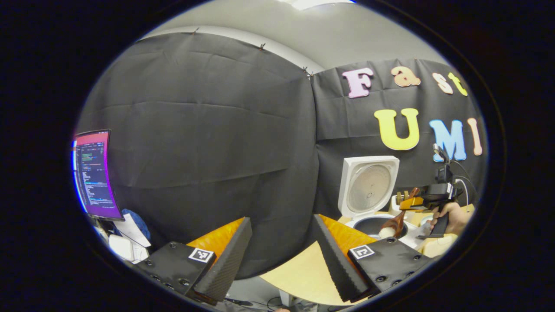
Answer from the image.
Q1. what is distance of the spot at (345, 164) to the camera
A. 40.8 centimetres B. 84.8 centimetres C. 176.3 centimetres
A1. A.

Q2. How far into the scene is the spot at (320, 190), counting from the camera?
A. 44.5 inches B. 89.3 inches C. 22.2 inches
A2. A.

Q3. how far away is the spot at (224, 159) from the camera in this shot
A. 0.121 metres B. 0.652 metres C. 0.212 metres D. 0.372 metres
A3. B.

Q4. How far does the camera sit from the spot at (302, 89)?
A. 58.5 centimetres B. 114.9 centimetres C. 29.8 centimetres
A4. B.

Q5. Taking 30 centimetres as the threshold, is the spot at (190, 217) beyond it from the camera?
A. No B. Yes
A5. B.

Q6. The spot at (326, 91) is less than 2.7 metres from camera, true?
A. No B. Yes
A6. B.

